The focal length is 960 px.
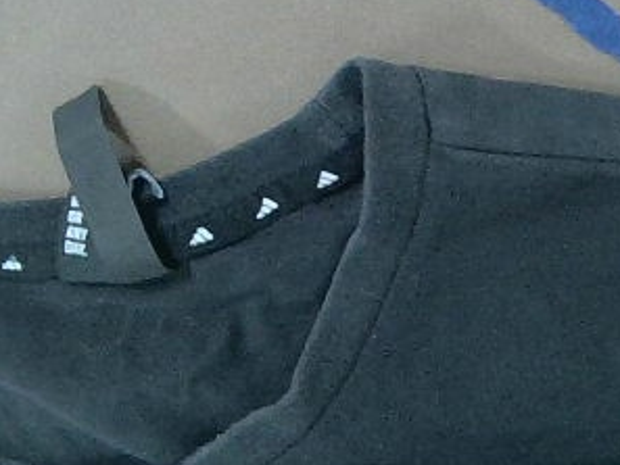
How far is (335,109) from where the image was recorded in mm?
251

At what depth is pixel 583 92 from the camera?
241mm

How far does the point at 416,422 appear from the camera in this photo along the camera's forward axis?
26.4 centimetres

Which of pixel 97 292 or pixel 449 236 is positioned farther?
pixel 97 292

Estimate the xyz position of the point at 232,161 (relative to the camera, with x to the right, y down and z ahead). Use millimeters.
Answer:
(-21, -19, 259)

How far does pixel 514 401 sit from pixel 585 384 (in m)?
0.019

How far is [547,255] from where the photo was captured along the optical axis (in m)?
0.253

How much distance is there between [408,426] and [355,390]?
17mm

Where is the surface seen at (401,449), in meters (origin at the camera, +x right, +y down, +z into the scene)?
(0.025, 0.059, 0.265)

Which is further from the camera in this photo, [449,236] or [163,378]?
[163,378]

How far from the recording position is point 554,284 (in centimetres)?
25.4

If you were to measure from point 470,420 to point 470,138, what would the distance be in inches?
3.00

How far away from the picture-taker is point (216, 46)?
0.840 feet

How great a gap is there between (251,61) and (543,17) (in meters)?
0.076

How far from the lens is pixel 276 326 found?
10.57 inches

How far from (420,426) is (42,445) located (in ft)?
0.367

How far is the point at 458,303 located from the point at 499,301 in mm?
11

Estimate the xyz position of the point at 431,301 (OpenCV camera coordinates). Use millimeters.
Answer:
(32, 18, 257)

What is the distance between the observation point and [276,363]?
10.67 inches

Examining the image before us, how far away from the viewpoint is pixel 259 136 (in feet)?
0.845

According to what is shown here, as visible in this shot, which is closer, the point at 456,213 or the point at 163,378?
the point at 456,213
